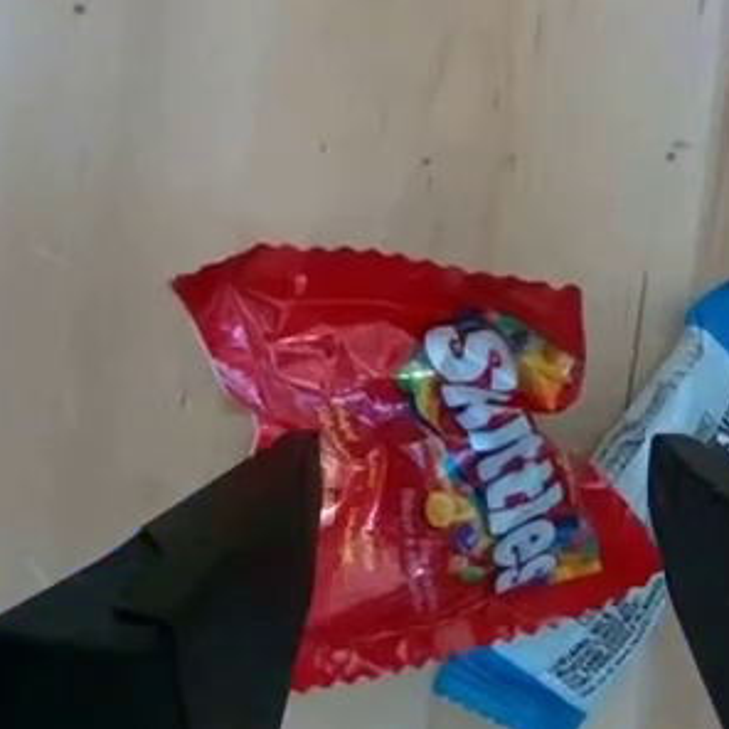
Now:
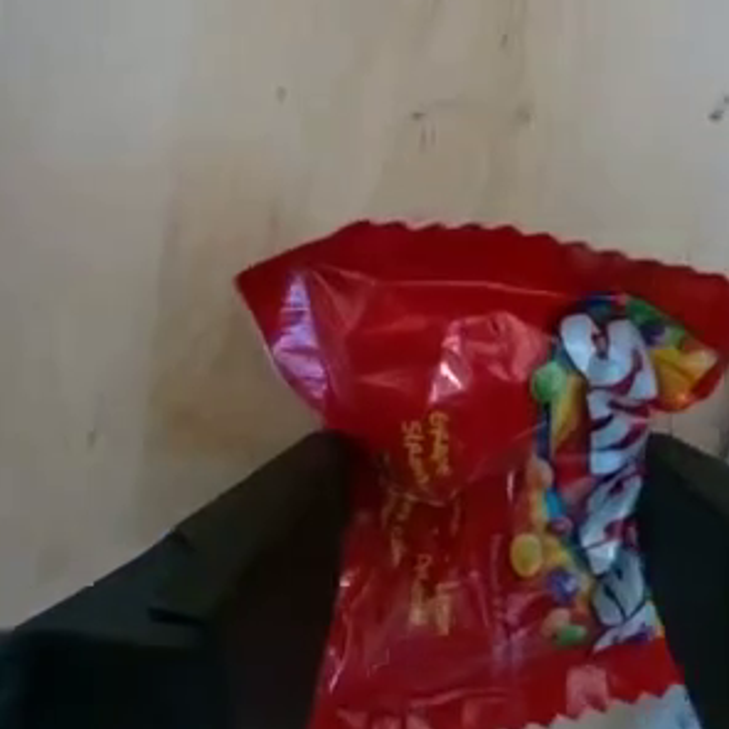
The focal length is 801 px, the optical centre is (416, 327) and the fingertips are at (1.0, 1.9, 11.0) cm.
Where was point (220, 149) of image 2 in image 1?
[274, 189]
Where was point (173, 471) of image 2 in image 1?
[235, 426]
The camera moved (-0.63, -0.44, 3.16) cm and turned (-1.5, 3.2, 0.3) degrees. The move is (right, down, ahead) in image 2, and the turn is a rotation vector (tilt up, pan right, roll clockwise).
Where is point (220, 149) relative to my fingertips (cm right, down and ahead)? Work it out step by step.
Same point in image 1: (274, 189)
Lens distortion: small, but there's too little parallax to triangulate reliably
Depth by eye ≈ 9.7 cm
Right of the camera = (x - centre x) · depth / focal length = (220 - 416) · 9.7 / 801 = -2.4 cm
Down from the camera = (y - centre y) · depth / focal length = (149 - 327) · 9.7 / 801 = -2.2 cm
Offset = (right, down, depth) - fingertips = (-2.4, -2.2, 9.7) - (1.0, 1.9, 11.0) = (-3.4, -4.1, -1.3) cm
Between the fingers? no
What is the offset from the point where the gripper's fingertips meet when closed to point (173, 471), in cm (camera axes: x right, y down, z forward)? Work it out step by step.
Same point in image 1: (235, 426)
Lens distortion: small
Without the rotation = (235, 426) rotated by (1.5, -3.2, -0.3) degrees = (188, 407)
Parallax in y = 407 - 471 = -64 px
Pixels from centre = 407 - 327 = 80 px
Depth = (focal length · move down - pixels from centre · move ahead) / parallax = (801 · (-0.44) - 80 · 3.16) / (-64) = (-352.44 - 252.8) / (-64) = -605.24 / (-64) = 9.5 cm
Right of the camera = (x - centre x) · depth / focal length = (173 - 416) · 9.5 / 801 = -2.9 cm
Down from the camera = (y - centre y) · depth / focal length = (471 - 327) · 9.5 / 801 = 1.7 cm
Offset = (right, down, depth) - fingertips = (-2.9, 1.7, 9.5) - (1.0, 1.9, 11.0) = (-3.9, -0.2, -1.5) cm
Between the fingers? maybe
